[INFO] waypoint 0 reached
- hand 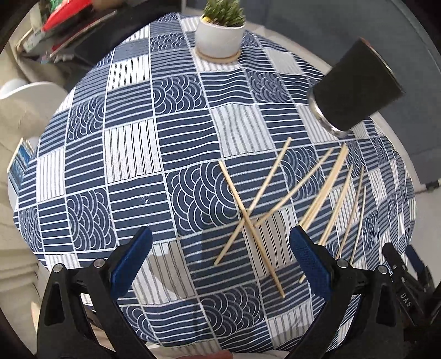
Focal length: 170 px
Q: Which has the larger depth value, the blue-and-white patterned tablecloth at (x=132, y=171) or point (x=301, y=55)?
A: point (x=301, y=55)
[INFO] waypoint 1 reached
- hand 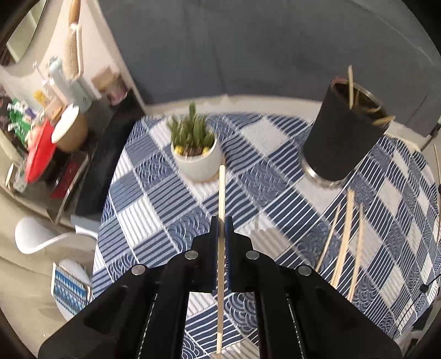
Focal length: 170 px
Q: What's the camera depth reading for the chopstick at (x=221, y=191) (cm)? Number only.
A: 13.5
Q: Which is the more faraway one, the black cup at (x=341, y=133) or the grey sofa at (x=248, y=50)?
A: grey sofa
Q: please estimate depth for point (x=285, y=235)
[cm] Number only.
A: 24.3
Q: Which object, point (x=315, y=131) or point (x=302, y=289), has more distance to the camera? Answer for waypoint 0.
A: point (x=315, y=131)
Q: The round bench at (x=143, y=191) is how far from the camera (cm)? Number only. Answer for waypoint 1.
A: 30.0
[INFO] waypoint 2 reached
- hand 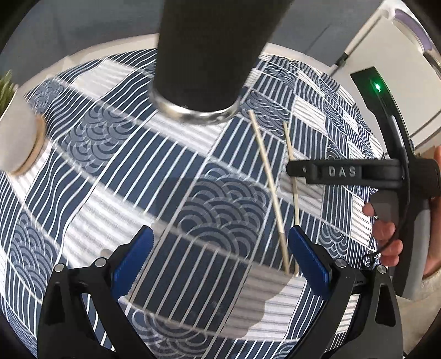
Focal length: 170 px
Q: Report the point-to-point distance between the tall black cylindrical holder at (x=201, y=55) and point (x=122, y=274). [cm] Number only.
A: 16.1
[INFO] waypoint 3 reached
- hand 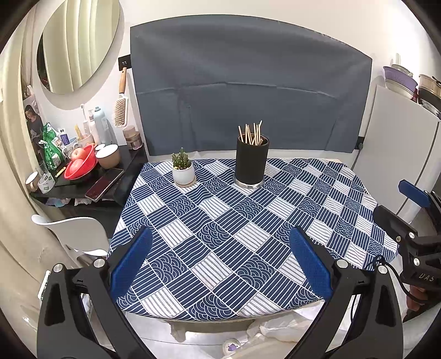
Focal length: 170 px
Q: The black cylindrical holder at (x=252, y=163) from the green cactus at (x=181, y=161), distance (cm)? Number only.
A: 23.3
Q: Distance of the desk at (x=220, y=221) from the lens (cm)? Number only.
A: 47.7
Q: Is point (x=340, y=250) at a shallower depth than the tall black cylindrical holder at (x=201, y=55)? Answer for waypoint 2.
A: no
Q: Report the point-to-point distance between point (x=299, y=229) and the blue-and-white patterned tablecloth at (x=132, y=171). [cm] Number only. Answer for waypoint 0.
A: 17.9
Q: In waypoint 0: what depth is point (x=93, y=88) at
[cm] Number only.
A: 19.2
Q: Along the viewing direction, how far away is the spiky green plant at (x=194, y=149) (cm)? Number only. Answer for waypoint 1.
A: 24.3
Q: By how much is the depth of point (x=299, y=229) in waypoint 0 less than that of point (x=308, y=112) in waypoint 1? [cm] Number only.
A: 29.9
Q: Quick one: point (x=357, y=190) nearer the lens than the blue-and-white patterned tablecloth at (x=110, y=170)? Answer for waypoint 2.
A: no
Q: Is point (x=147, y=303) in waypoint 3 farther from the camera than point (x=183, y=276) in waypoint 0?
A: yes
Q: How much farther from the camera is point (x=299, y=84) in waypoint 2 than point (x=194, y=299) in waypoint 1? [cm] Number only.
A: 8.4
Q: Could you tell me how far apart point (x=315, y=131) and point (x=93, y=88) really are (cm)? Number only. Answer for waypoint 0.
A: 37.5
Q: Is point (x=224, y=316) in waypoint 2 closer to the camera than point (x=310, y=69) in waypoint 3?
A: yes
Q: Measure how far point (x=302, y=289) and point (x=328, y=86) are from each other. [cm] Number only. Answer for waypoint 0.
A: 31.3
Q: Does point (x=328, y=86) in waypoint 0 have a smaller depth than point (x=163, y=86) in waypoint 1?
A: yes
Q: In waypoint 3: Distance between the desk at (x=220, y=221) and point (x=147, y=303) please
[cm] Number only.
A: 30.1
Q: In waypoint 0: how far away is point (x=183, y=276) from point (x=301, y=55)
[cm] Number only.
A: 48.7
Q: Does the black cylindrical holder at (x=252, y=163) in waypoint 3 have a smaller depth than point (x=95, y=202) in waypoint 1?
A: no
